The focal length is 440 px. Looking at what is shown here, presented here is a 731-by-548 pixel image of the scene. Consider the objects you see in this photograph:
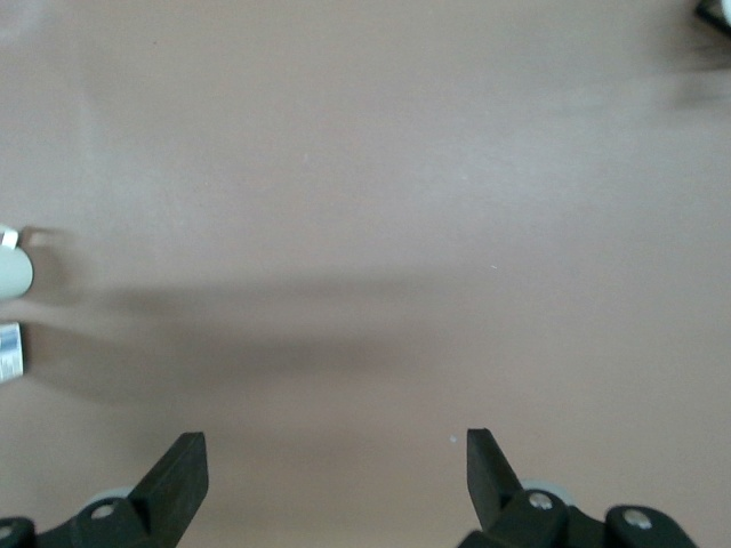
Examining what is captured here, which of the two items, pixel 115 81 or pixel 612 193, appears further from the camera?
pixel 115 81

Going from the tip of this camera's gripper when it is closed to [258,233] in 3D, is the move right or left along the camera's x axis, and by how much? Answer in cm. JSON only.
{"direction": "left", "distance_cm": 13.1}

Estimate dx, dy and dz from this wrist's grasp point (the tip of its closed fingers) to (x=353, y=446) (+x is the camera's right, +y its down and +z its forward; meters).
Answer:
(-0.009, 0.170, 0.427)

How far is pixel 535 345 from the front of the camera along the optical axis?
53.9cm

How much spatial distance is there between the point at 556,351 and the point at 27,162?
2.454 feet

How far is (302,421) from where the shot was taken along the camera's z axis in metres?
0.597

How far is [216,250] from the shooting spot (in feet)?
1.915

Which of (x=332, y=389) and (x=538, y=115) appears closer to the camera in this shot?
(x=538, y=115)

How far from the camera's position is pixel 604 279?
51.7 cm

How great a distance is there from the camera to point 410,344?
56.1 cm

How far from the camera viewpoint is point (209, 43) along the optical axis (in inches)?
21.67

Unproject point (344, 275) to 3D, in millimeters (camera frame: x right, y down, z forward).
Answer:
(-31, 0, 563)

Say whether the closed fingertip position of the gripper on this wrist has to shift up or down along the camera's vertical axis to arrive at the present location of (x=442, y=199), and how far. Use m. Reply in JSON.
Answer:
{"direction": "up", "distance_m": 0.152}

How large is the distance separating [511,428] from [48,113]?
74.2 centimetres

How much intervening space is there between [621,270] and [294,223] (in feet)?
1.308

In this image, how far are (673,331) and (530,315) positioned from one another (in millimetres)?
163

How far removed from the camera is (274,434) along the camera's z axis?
0.605 metres

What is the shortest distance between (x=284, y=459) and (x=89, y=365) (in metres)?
0.315

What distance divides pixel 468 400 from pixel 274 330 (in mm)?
267

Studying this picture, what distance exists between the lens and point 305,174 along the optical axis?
1.816 ft

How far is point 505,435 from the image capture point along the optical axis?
0.558 m

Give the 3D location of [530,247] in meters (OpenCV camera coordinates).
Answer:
(0.193, -0.034, 0.525)

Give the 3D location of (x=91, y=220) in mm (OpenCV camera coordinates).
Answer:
(-382, -76, 605)

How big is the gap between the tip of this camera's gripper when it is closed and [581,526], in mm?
87

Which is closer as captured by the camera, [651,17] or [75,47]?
[651,17]
